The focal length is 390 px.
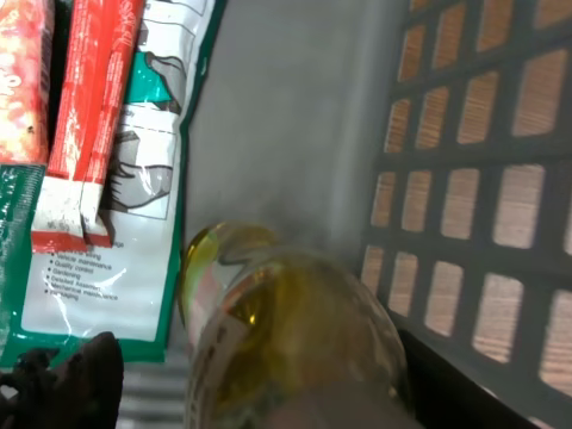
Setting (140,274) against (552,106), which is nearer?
(552,106)

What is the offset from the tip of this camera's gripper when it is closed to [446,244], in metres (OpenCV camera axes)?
(0.069, -0.022, 0.057)

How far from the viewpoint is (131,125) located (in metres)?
0.162

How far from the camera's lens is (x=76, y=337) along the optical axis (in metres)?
0.170

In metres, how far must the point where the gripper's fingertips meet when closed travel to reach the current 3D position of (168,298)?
0.097

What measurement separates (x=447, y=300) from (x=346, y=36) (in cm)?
14.0

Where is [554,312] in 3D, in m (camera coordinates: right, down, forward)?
(0.074, 0.027, 0.112)

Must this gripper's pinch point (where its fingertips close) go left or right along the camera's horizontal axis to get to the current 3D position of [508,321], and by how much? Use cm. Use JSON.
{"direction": "right", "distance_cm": 7.7}

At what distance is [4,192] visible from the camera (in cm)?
15.6

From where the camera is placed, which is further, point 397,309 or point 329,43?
point 329,43

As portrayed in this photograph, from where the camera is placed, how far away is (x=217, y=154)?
0.623 feet

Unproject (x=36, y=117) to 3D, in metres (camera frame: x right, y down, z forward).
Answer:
(-0.095, -0.037, 0.139)

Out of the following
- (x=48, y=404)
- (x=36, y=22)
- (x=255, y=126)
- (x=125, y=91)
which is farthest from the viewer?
(x=255, y=126)

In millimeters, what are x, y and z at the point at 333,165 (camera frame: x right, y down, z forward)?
(24, -26, 205)

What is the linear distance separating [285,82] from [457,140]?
0.087 metres

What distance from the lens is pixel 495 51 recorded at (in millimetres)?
146

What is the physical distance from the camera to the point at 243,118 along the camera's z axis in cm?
19.2

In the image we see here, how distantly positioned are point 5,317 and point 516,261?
0.199 metres

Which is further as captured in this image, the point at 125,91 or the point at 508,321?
the point at 125,91

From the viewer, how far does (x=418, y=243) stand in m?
0.165

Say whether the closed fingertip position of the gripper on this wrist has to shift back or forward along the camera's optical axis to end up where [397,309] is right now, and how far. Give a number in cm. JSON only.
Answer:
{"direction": "forward", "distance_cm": 7.6}

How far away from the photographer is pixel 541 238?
0.389 ft

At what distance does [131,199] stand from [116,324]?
5.9 centimetres

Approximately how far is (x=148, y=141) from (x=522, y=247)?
5.68 inches

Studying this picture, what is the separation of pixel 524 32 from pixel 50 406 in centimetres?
16.9

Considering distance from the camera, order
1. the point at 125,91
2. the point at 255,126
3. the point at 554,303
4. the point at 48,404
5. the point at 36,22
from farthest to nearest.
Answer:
the point at 255,126
the point at 125,91
the point at 36,22
the point at 554,303
the point at 48,404

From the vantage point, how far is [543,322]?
0.373ft
